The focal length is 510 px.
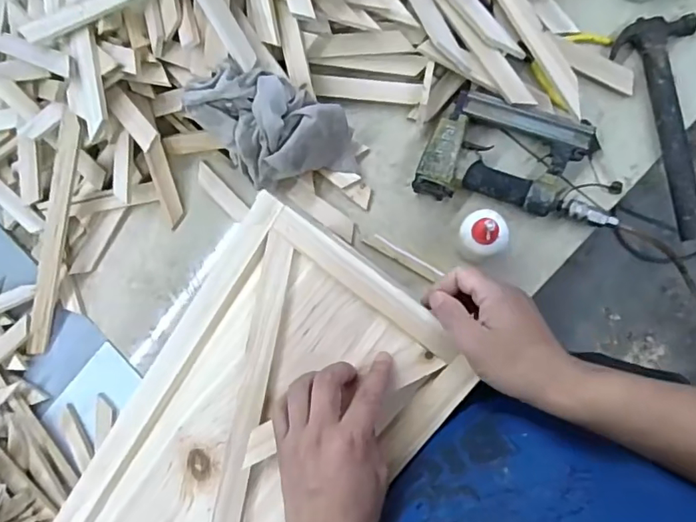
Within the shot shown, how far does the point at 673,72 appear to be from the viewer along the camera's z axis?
2.037 ft

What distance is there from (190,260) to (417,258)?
1.095ft

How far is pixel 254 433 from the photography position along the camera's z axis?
0.459m

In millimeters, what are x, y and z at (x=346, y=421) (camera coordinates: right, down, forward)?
(-2, 123, 393)

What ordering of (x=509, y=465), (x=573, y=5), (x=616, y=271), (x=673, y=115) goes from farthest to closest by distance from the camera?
(x=616, y=271) > (x=573, y=5) > (x=673, y=115) > (x=509, y=465)

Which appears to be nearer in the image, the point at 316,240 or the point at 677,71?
the point at 316,240

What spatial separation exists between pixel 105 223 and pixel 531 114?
61.6 cm

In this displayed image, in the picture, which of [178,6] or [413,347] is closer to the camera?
[413,347]

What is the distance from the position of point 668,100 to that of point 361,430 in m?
0.540

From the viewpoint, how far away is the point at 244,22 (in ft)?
2.133

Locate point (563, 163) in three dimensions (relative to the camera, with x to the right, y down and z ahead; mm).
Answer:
(265, -120, 631)

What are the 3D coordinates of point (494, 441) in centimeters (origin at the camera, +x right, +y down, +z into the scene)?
(11.5, 14.1, 40.2)

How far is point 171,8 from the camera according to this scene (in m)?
0.621

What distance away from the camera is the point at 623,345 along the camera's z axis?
1.239 meters

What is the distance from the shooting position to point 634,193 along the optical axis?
4.073 ft

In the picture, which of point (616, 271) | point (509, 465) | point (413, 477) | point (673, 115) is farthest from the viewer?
point (616, 271)

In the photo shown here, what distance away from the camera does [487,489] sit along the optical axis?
0.352 meters

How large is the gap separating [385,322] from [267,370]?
119 mm

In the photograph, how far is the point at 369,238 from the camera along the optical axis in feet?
2.294

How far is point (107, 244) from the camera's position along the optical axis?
76.8 cm

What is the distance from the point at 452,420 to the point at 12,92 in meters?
0.696

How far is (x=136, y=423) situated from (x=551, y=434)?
379 mm

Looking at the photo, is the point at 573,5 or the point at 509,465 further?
the point at 573,5
